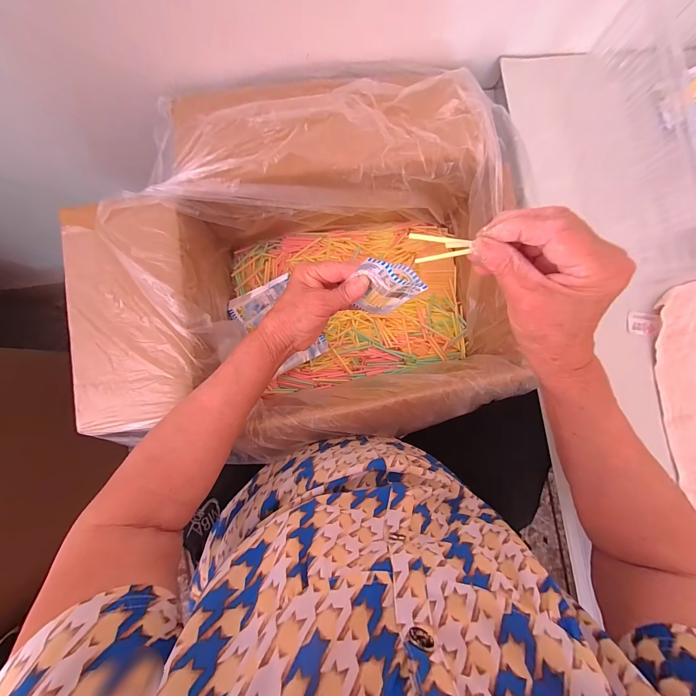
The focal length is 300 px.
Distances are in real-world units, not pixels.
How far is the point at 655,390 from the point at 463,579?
1.252 feet

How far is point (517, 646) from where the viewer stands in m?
0.177

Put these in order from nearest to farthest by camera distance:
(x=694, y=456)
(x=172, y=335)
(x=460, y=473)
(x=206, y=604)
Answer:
(x=206, y=604), (x=172, y=335), (x=694, y=456), (x=460, y=473)

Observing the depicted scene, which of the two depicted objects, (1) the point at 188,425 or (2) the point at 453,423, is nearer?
(1) the point at 188,425

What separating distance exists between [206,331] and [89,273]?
12.5 centimetres

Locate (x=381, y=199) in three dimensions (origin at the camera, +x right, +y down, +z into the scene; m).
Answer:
(0.038, -0.169, 0.339)

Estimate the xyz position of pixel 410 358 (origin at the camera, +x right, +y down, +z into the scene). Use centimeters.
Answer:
(10.2, 1.8, 48.9)

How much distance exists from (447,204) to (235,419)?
1.344ft

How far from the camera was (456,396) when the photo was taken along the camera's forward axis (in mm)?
351

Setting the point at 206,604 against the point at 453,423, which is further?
the point at 453,423

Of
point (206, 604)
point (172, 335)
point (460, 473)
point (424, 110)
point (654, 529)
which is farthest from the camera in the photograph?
point (460, 473)

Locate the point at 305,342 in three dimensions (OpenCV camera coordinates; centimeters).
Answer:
(-4.6, -0.6, 31.8)

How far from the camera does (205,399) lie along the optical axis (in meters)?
0.275

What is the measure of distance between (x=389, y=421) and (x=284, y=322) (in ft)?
0.555

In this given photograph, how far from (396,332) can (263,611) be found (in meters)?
0.388

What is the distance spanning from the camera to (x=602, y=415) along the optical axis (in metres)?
0.227

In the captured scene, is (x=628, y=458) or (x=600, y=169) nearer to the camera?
(x=628, y=458)

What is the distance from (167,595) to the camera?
0.676 feet

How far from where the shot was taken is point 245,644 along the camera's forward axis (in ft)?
0.559

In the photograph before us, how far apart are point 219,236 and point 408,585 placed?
1.444 feet

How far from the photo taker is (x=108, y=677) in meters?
0.156

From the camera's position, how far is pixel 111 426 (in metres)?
0.306

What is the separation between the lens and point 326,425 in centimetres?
33.1
